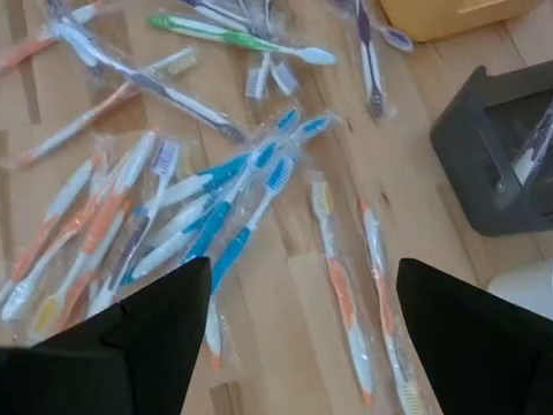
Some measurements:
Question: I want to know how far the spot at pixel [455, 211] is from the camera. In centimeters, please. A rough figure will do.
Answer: 35 cm

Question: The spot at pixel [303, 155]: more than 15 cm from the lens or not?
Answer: Yes

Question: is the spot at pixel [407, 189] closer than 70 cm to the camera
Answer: Yes

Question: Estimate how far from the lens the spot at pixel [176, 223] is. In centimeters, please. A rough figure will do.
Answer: 30 cm

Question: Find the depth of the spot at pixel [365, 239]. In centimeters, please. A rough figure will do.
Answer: 33 cm

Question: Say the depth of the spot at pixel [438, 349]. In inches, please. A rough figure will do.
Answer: 3 in

